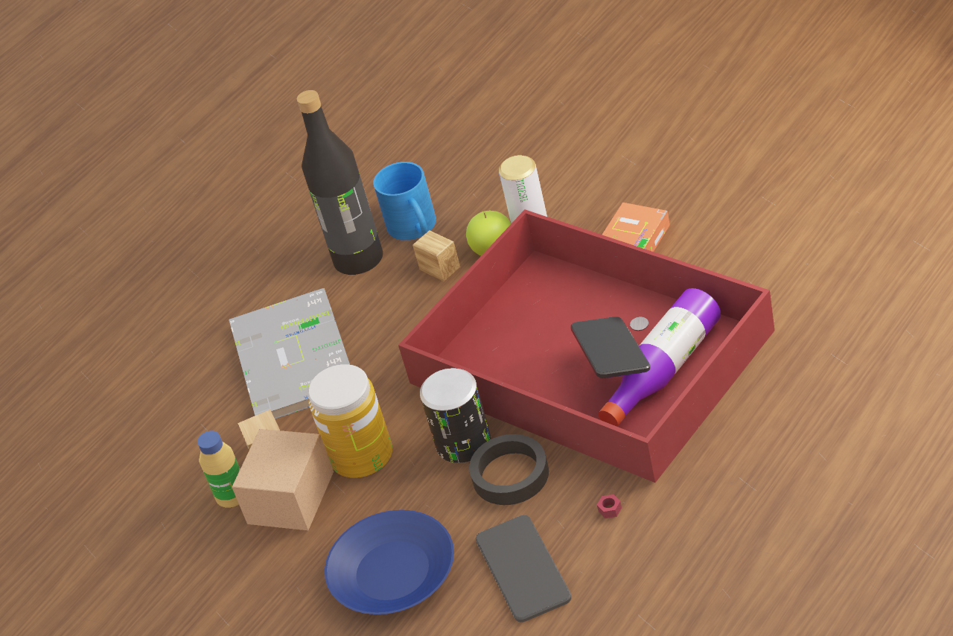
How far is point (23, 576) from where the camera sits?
2.556 m

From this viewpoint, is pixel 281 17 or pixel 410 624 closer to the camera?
pixel 410 624

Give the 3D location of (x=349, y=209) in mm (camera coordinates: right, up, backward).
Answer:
(-181, 154, -2781)

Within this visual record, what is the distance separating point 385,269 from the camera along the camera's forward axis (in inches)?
112.44

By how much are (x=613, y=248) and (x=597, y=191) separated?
0.212m

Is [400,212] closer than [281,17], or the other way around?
[400,212]

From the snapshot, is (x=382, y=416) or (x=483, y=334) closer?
(x=382, y=416)

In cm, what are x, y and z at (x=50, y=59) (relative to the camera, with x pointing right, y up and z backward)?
(-75.1, 45.6, -343.6)

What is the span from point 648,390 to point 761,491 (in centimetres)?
21.0

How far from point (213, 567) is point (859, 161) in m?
1.096

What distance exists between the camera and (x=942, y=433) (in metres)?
2.430

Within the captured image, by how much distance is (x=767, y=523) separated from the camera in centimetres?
238.0

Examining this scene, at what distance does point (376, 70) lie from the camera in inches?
126.83

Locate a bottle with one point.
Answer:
[337,193]

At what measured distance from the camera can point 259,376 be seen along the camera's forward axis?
2.719 meters

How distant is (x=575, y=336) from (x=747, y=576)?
426mm

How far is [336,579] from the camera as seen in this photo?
2427mm

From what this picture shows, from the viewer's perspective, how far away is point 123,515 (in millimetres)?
2599
